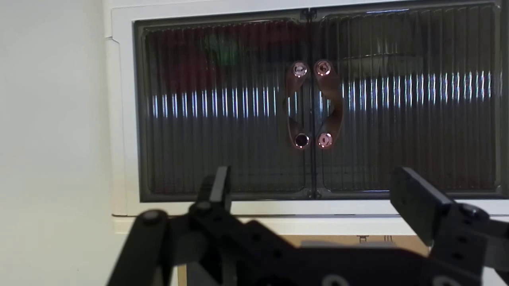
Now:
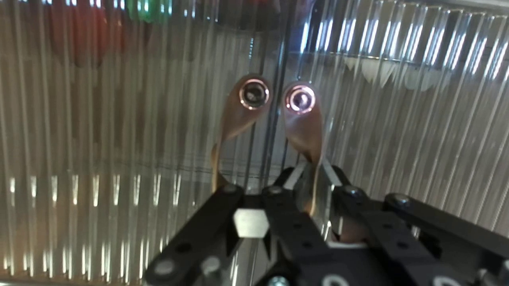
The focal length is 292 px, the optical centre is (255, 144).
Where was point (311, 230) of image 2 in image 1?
on the gripper
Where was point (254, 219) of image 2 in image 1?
moved
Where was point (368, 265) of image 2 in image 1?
on the gripper
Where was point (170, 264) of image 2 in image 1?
on the gripper
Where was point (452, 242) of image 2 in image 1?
on the gripper
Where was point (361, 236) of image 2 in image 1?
on the gripper
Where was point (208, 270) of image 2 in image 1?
on the gripper
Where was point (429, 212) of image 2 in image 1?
on the gripper
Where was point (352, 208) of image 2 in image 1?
on the gripper
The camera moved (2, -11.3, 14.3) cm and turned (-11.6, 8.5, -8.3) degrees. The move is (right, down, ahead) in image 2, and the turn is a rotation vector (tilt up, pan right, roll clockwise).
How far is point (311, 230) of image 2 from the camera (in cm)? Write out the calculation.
Match in image 1: it moves with the camera, so can't triangulate
Depth ≈ 9.6 cm
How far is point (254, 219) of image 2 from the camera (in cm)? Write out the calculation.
Match in image 1: it moved, so can't triangulate
Depth ≈ 11.1 cm
